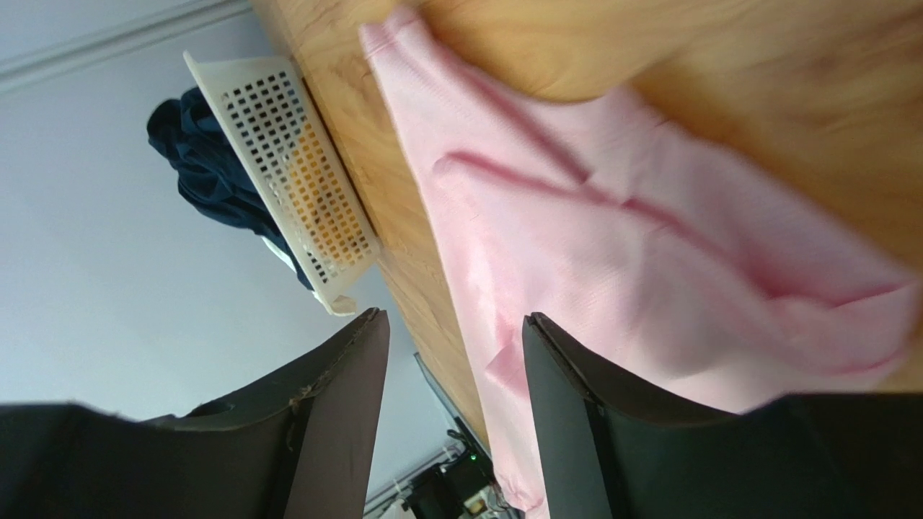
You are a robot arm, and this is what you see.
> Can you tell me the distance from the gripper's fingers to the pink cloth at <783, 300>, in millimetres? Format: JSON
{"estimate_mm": 88}
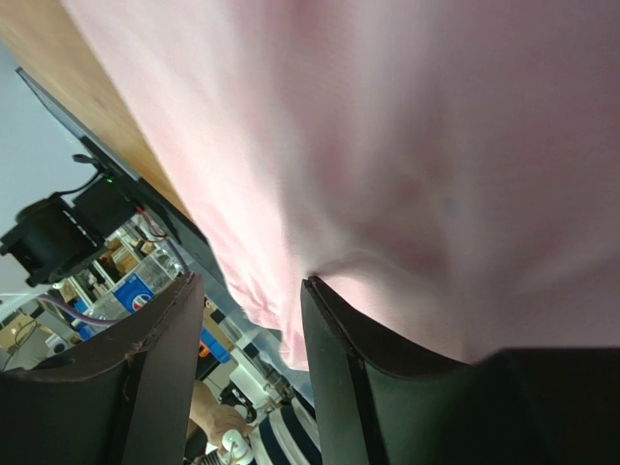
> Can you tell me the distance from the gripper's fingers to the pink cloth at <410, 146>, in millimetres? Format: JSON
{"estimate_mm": 81}
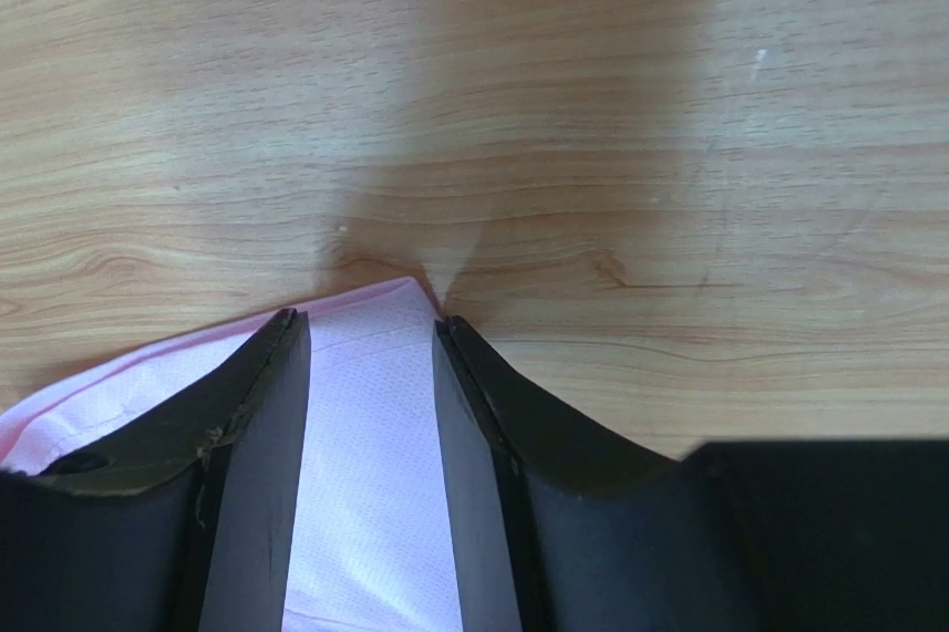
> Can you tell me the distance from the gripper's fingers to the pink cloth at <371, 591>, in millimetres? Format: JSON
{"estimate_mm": 95}
